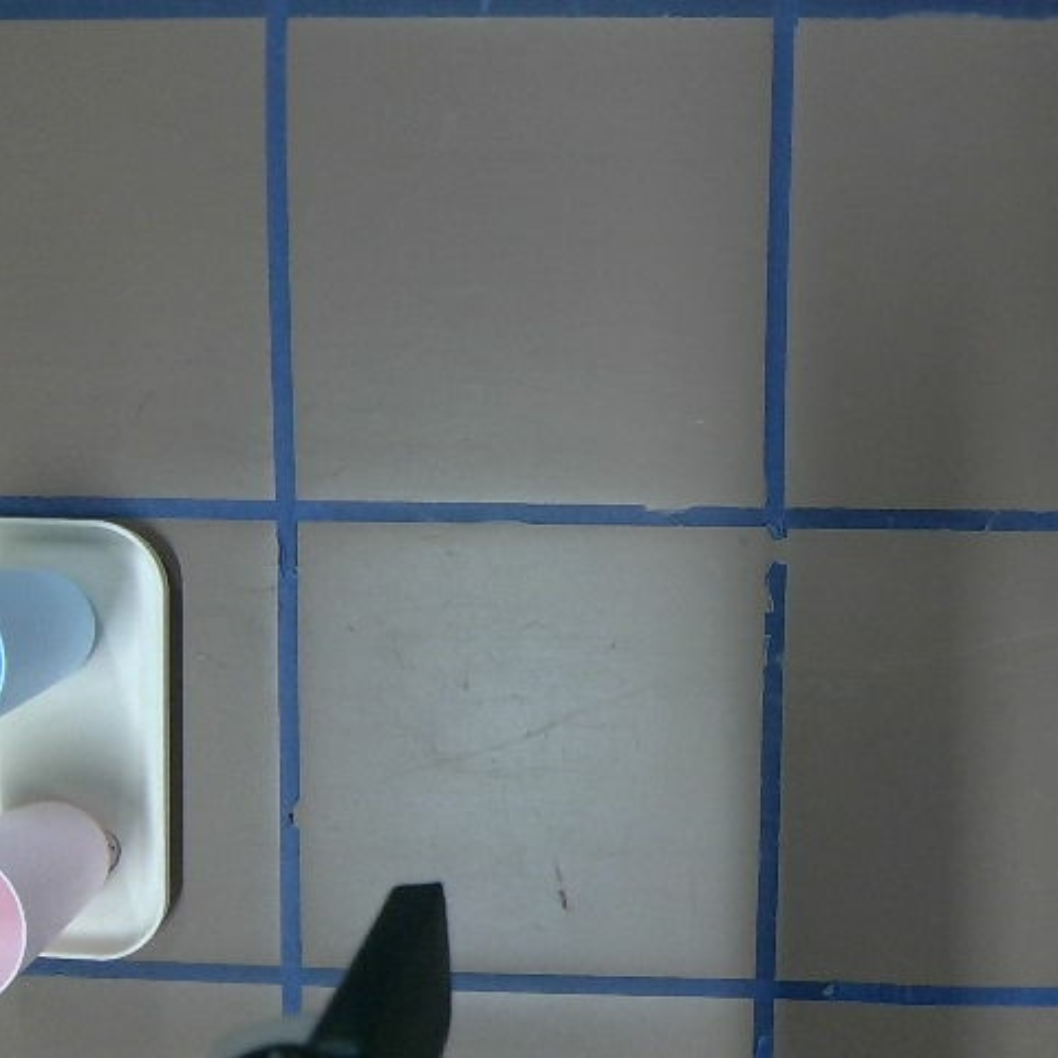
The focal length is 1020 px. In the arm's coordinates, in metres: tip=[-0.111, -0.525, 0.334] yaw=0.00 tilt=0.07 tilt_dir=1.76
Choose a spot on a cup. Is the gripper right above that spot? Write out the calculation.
Cup: pixel (29, 622)
Where the gripper would land: (715, 622)
Error right in the picture ≈ -0.302 m
Error up in the picture ≈ 0.012 m
Picture right, in the arm's axes = (cos(yaw), sin(yaw)) = (cos(0.00), sin(0.00)) = (1.000, 0.000)
Picture up, in the arm's axes = (-sin(yaw), cos(yaw)) = (0.000, 1.000)
Move = error right × picture right + error up × picture up = -0.302 × (1.000, 0.000) + 0.012 × (0.000, 1.000) = (-0.302, 0.012) m
Target = tip + move = (-0.111, -0.525) + (-0.302, 0.012) = (-0.413, -0.513) m
Length of the move = √((-0.302)² + 0.012²) = 0.302 m
Lined up (within 0.02 m)? 0.302 ≥ 0.02, so no
